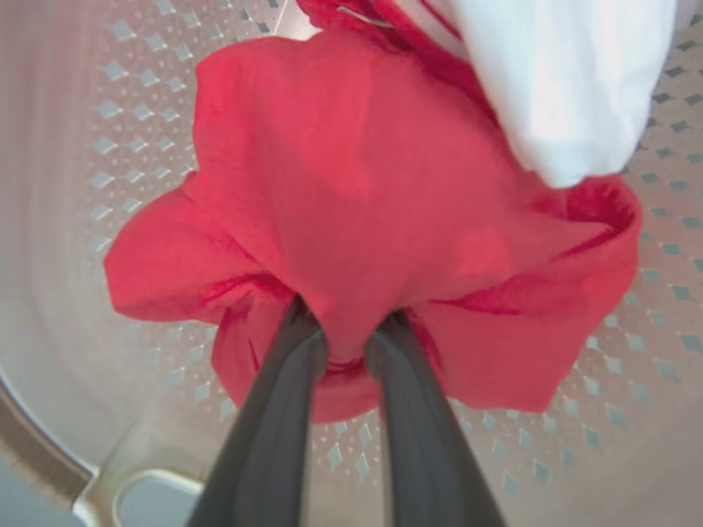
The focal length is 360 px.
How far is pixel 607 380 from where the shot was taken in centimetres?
16.3

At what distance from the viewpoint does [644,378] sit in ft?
0.493

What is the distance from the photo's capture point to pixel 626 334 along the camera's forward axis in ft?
0.543

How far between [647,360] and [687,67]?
144mm

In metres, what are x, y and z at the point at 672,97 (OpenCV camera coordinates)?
(0.161, -0.083, 0.176)

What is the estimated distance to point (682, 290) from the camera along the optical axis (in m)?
0.150

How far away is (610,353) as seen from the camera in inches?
6.61

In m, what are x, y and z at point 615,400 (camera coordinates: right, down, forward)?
(0.113, 0.059, 0.156)

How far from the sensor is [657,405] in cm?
14.1

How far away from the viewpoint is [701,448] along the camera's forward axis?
0.397 feet

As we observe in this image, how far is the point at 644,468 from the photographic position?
0.438ft

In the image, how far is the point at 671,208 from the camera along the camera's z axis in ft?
0.546

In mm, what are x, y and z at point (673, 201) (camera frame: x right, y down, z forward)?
(150, -29, 167)
